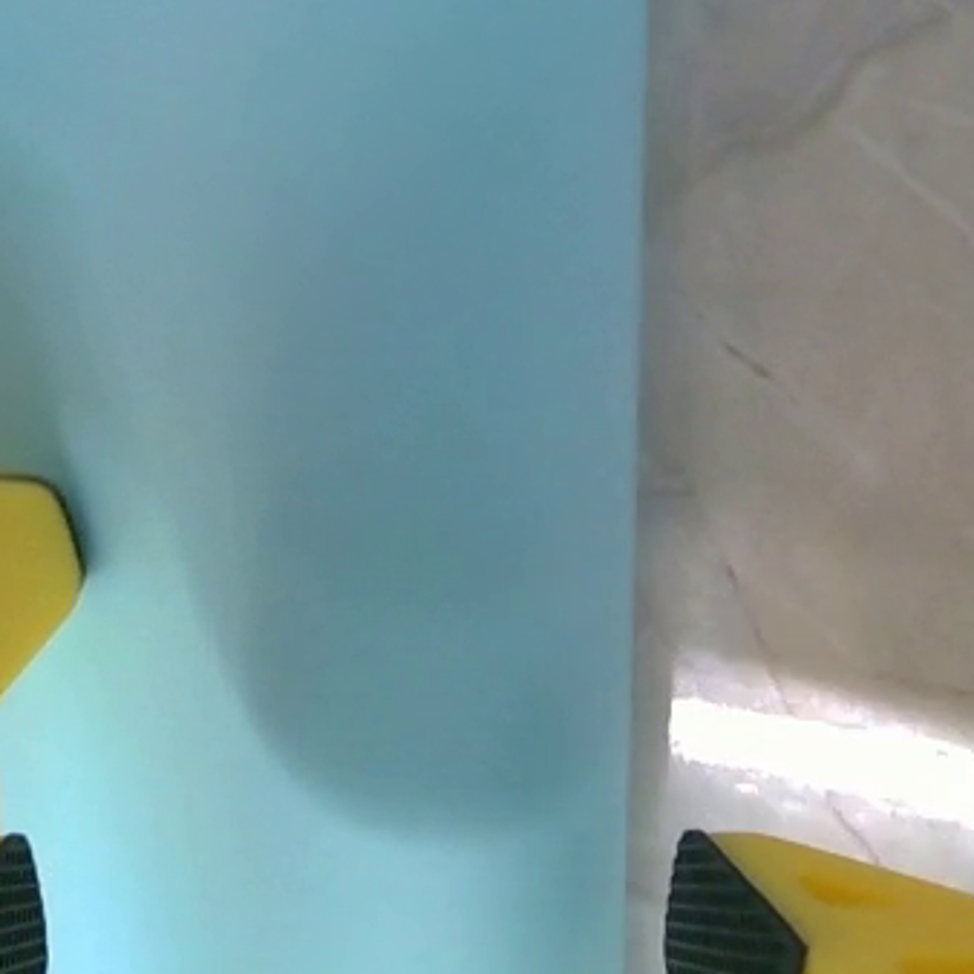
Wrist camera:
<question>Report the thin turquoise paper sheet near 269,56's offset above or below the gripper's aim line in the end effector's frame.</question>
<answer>Up: 0.059 metres.</answer>
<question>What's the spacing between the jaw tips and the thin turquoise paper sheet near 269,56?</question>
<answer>0.078 metres.</answer>
